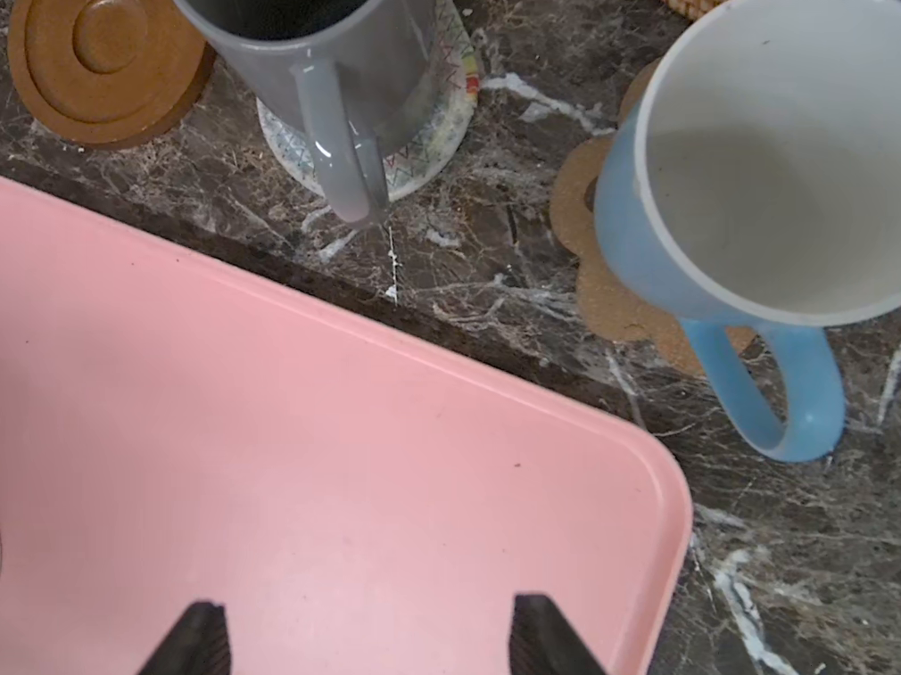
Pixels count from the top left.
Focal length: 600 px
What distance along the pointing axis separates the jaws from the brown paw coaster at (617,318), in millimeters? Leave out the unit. 161
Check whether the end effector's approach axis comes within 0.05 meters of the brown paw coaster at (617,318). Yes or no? No.
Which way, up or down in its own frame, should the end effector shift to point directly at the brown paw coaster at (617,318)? down
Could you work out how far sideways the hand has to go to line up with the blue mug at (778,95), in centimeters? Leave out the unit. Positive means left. -12.9
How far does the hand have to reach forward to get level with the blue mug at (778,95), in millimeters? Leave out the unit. 136
